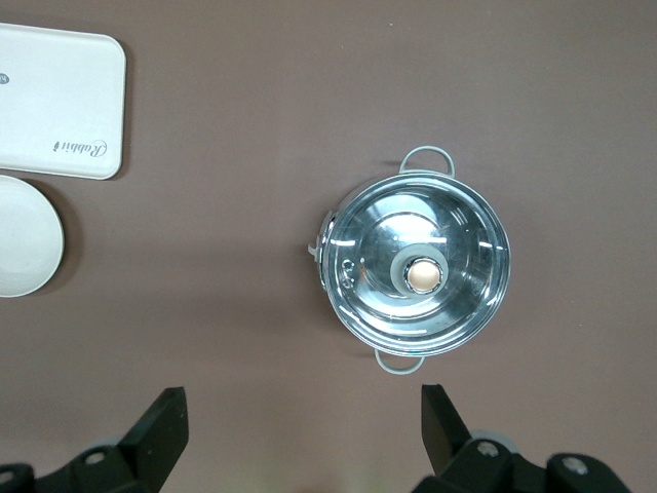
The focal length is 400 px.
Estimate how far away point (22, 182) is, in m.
0.64
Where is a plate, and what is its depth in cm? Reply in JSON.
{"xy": [26, 236], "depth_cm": 65.1}
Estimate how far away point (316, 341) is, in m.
0.67
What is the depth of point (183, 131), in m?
0.63
